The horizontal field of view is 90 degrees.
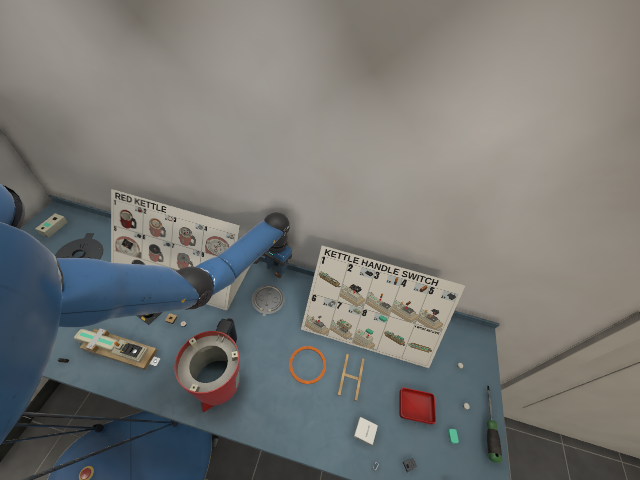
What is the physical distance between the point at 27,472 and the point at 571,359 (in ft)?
7.21

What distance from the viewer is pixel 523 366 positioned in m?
1.29

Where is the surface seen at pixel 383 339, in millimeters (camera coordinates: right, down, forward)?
(198, 310, 1003)

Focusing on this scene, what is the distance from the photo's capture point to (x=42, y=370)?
25.1 centimetres

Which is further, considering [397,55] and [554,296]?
[554,296]

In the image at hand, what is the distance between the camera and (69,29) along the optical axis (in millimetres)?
725

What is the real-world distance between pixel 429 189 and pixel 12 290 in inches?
29.94

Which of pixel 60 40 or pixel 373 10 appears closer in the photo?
pixel 373 10

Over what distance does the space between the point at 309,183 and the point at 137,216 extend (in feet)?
1.84

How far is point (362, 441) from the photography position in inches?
34.12

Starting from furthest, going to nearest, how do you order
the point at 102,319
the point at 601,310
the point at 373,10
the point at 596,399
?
1. the point at 596,399
2. the point at 601,310
3. the point at 373,10
4. the point at 102,319

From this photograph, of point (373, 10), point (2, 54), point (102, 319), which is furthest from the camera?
point (2, 54)

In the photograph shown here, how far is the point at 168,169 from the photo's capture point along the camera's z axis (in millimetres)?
980

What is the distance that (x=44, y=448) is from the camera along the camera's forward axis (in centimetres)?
141.3

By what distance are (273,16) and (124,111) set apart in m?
0.51

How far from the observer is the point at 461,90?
0.61 meters

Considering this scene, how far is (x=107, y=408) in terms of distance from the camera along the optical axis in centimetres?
153.4

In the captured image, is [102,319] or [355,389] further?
[355,389]

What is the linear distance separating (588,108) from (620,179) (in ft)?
0.62

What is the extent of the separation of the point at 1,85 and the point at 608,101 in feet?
4.76

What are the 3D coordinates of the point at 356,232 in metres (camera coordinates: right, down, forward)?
(0.110, -0.023, 0.971)

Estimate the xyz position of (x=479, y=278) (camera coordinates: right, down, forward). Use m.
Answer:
(0.485, 0.117, 0.980)

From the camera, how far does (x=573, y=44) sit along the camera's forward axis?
0.52 metres
